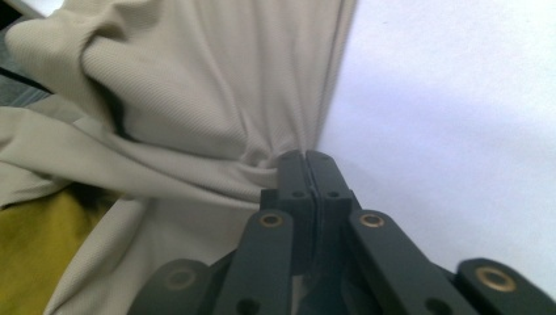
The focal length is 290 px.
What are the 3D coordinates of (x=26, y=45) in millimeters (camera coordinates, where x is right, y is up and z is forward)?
(-110, 49, 125)

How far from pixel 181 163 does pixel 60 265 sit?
0.369 feet

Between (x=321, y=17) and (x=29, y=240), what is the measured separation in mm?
221

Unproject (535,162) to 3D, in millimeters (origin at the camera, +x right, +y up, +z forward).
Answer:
(106, -2, 116)

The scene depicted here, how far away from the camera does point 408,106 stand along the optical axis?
13.5 centimetres

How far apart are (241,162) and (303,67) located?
5.7 centimetres

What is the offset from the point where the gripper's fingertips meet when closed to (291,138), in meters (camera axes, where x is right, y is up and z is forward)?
(-0.002, 0.015, 0.017)

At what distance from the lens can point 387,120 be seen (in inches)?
5.37

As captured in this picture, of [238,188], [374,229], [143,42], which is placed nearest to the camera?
[374,229]

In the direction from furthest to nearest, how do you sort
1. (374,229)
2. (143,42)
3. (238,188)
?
(143,42), (238,188), (374,229)

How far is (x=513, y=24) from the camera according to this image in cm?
13.9

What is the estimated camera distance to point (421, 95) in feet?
0.440

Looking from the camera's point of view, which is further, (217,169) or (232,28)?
(232,28)

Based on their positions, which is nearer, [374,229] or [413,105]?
[374,229]

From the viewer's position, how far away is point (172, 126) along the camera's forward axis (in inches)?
4.96

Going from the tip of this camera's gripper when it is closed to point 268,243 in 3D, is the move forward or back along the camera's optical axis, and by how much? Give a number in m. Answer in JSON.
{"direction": "back", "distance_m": 0.049}

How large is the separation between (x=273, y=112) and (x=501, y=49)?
0.370ft

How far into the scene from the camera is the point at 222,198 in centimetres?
12.9

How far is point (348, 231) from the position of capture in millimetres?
73

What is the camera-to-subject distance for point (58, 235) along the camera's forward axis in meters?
0.182

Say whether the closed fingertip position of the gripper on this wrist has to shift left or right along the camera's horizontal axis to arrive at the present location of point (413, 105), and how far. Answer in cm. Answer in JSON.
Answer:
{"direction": "right", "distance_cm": 5.5}

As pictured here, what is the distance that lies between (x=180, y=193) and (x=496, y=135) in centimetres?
14.3

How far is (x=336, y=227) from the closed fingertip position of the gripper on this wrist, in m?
0.036

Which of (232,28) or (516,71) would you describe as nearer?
(516,71)

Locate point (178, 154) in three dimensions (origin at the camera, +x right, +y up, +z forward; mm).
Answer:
(-47, 1, 136)

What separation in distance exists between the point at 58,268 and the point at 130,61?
133 mm

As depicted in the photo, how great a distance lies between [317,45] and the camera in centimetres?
14.6
